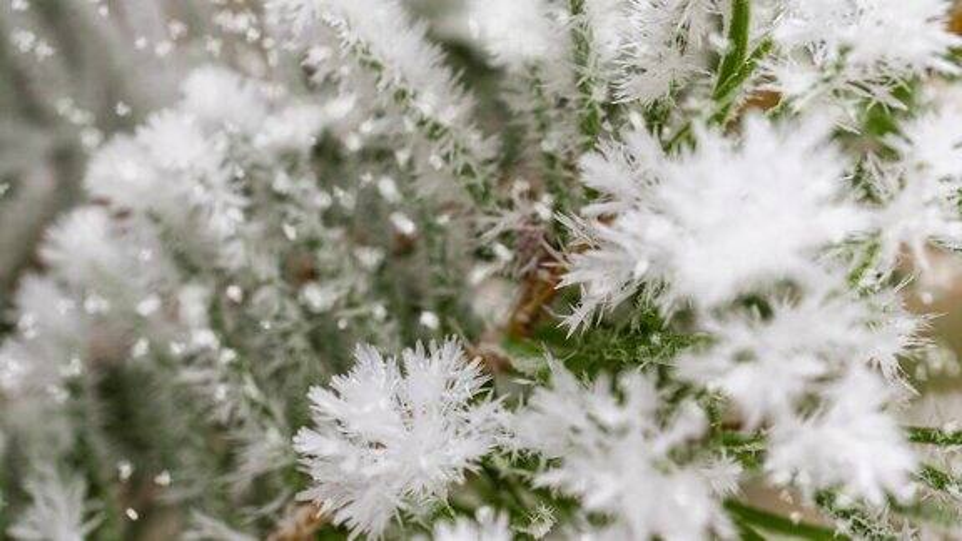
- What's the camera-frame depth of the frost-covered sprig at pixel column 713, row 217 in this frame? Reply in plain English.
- Roughly 14.5 centimeters.
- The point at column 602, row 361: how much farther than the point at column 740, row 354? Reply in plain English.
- The gap is 4.4 centimeters.
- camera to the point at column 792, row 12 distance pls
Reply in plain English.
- I'd say 18.4 centimeters.
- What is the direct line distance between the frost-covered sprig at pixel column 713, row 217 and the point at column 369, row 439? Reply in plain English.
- About 4.7 centimeters.
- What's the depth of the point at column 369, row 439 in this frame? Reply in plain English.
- Around 17.2 centimeters.
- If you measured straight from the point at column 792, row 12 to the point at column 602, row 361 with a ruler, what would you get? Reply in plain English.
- Roughly 4.5 centimeters in a straight line.
